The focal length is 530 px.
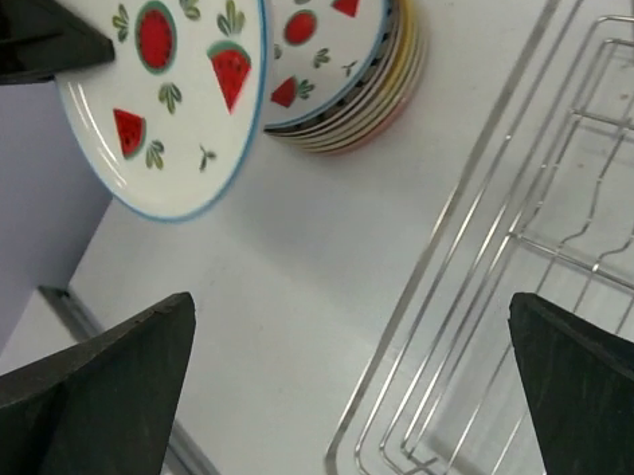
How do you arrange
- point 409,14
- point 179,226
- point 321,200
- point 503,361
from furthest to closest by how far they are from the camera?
point 179,226, point 321,200, point 409,14, point 503,361

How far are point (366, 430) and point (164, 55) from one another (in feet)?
1.033

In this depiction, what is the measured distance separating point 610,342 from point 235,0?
24.5 centimetres

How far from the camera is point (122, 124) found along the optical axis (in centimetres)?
35.1

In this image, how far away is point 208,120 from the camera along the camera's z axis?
0.994 feet

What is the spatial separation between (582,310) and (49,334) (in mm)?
695

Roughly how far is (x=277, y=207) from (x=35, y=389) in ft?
1.643

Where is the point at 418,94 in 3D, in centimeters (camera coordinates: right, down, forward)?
(10.0, -14.1, 51.1)

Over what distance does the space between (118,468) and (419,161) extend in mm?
426

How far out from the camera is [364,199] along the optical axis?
0.519 m

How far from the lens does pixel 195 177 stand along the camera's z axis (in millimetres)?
315

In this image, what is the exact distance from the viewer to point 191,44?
302 millimetres

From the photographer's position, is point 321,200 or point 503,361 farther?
point 321,200

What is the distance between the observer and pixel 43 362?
10.1cm

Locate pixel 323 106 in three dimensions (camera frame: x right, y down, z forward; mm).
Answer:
(6, -119, 479)

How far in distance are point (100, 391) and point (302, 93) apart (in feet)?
1.427

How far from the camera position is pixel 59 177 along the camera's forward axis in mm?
769

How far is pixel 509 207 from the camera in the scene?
433 mm

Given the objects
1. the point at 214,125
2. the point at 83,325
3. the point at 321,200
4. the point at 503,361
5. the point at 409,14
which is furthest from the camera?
the point at 83,325

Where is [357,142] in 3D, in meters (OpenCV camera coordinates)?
(0.041, -0.095, 0.527)

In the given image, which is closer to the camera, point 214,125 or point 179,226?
point 214,125

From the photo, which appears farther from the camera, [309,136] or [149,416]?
[309,136]

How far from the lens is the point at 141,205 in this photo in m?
0.341
